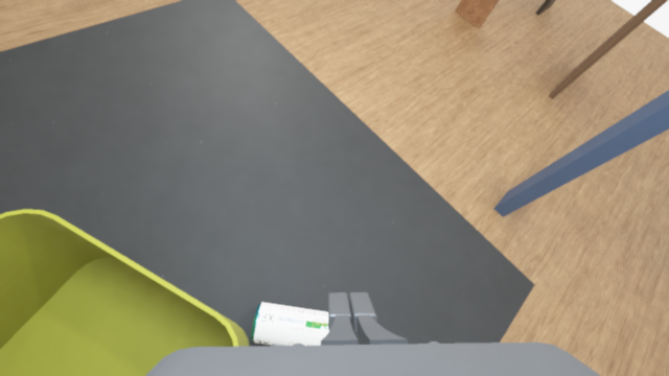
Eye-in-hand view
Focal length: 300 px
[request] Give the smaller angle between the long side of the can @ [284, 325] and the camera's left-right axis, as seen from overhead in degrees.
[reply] Around 7 degrees.
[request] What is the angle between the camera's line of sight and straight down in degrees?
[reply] Around 29 degrees.
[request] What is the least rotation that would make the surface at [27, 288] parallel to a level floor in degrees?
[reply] Around 90 degrees.
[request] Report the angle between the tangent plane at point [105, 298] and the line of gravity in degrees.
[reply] Around 90 degrees.
